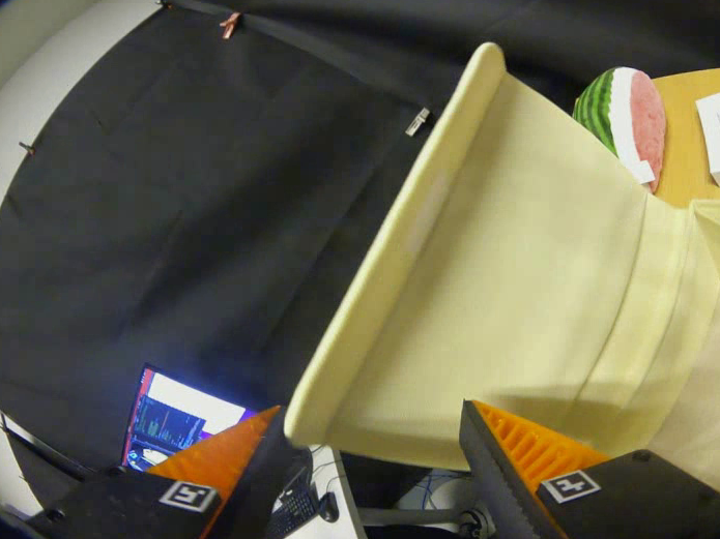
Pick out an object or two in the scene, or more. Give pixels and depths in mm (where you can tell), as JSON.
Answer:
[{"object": "keyboard", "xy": [296, 506]}, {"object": "lit screen", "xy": [176, 419], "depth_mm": 548}, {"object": "wooden bench", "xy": [684, 168]}, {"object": "watermelon-slice cushion", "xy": [622, 119], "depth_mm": 327}, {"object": "pale yellow lid", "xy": [450, 300]}]

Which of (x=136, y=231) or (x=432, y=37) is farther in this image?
(x=136, y=231)

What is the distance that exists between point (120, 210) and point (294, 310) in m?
0.58

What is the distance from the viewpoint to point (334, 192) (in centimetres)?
87.1

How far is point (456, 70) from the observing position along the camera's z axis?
73.6cm

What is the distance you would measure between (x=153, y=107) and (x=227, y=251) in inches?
22.68

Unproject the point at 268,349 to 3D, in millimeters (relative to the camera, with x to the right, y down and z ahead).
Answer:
(-238, 236, 840)

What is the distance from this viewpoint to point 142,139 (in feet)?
2.48

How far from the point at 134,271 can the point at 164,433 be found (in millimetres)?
476

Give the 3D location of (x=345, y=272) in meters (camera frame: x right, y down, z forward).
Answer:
(-0.038, 0.009, 0.882)

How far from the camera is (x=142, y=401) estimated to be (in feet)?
1.75

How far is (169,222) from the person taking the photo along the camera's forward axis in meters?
0.78

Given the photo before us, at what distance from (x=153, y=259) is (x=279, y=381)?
0.49 metres

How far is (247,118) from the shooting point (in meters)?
0.82

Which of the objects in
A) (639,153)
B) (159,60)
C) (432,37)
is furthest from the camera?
(159,60)

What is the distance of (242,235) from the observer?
0.82 meters

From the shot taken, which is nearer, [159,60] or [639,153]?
[639,153]

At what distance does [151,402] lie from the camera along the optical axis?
1.763 feet
